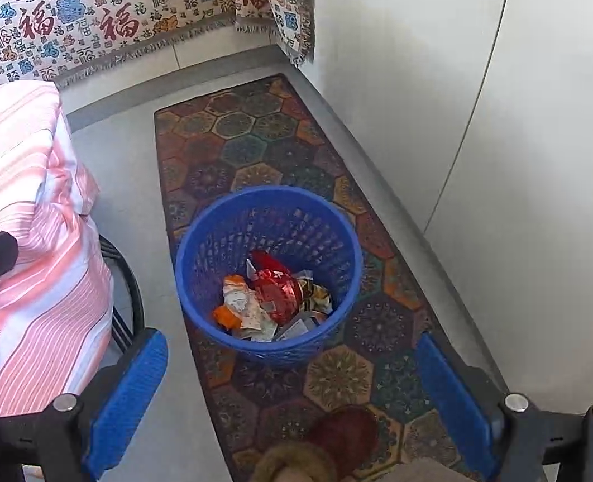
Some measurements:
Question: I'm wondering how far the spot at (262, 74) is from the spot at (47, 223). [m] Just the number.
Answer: 1.007

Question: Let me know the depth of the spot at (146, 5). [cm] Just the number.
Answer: 76.2

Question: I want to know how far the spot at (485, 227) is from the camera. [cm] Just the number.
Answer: 43.6

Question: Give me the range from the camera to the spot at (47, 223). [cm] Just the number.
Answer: 32.9

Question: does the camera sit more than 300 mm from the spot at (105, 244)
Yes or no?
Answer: Yes

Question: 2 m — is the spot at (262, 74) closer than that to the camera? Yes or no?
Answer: Yes

